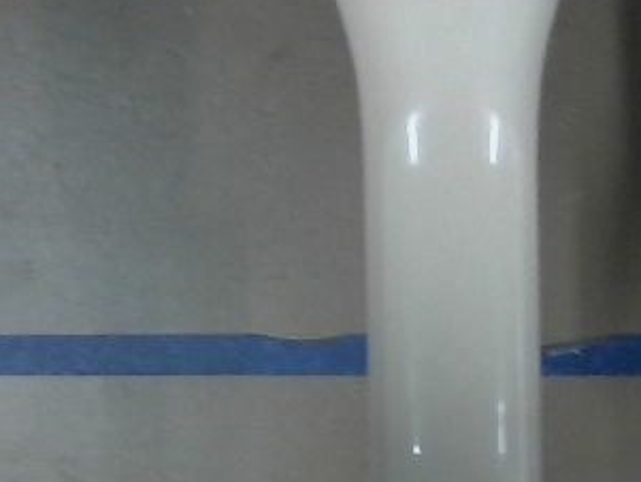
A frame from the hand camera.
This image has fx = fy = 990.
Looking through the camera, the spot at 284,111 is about twenty-one centimetres away.
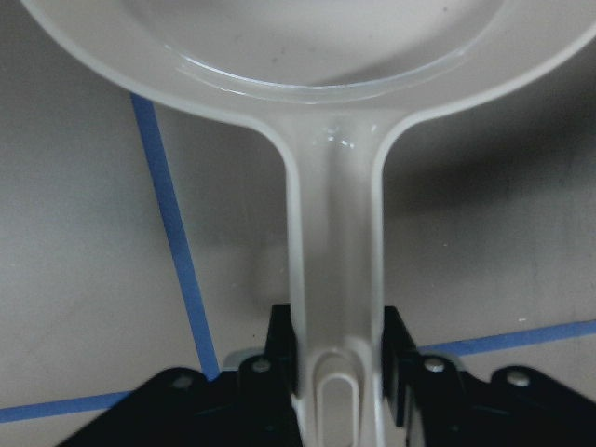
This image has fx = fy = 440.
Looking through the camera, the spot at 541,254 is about twenty-four centimetres away.
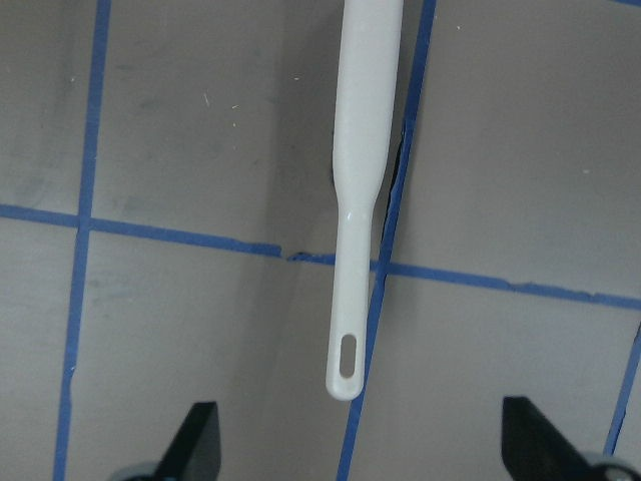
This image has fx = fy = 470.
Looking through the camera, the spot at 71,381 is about thirty-eight centimetres away.
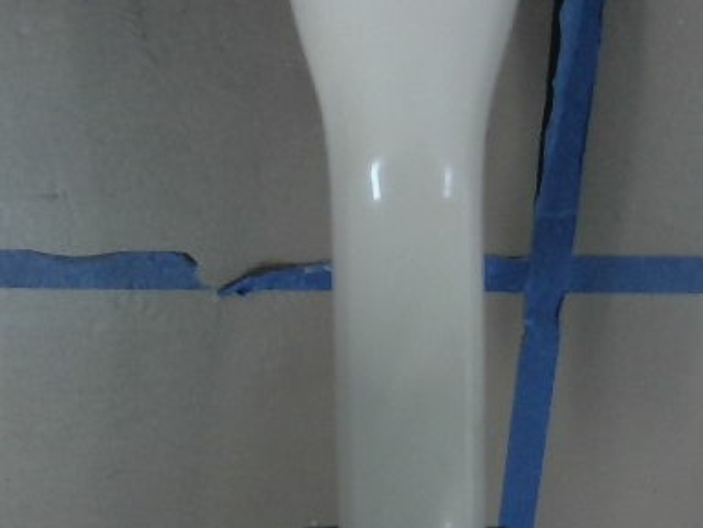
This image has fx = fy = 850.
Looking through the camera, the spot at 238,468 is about twenty-three centimetres away.
